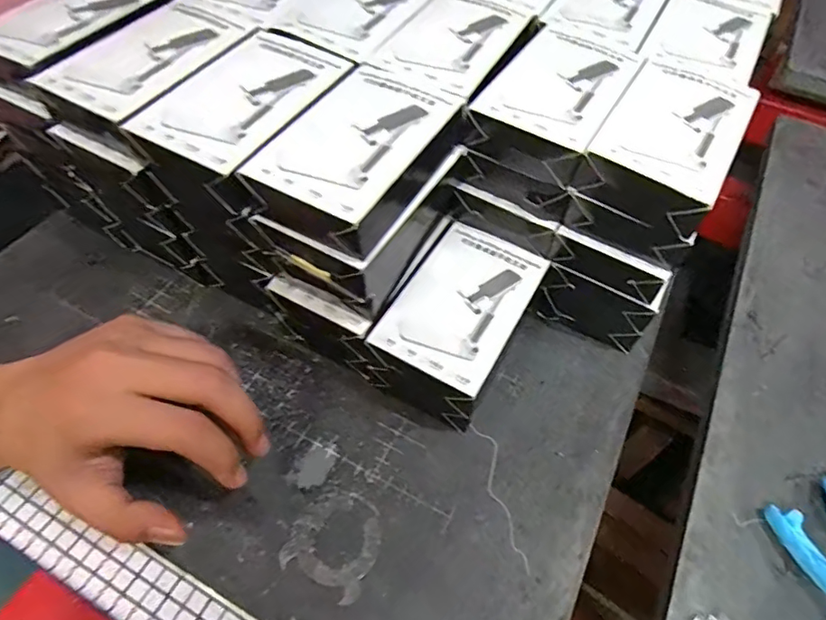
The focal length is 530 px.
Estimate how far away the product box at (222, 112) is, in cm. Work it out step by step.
Endpoints: (151, 160), (315, 47)
Real size ~ 11.2 cm
Size in the image = sqrt((315 - 151)**2 + (160 - 47)**2) = 199 px
Distance from the camera = focal length * real size / size in the image = 530 * 11.2 / 199 = 29.8 cm
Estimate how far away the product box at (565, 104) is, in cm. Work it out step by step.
Endpoints: (469, 144), (641, 61)
Real size ~ 11.6 cm
Size in the image = sqrt((641 - 469)**2 + (144 - 61)**2) = 191 px
Distance from the camera = focal length * real size / size in the image = 530 * 11.6 / 191 = 32.2 cm
